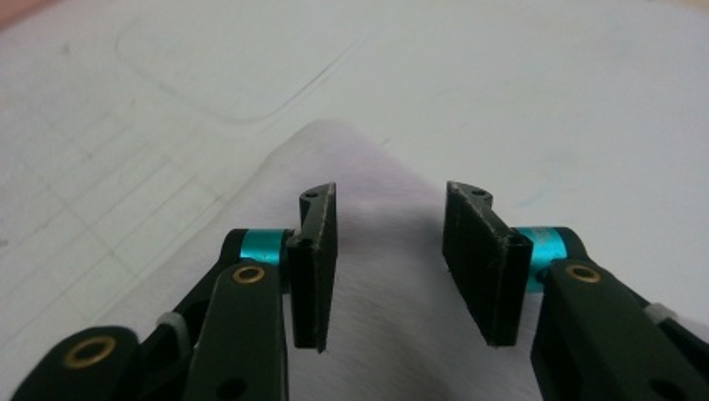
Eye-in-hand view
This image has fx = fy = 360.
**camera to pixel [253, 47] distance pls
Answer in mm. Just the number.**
238

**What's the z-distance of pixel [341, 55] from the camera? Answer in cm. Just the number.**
22.7

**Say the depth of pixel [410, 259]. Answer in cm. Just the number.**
15.3

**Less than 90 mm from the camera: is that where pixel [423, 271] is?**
No.

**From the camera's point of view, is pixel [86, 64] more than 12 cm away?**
Yes.

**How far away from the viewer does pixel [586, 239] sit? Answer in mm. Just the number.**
154

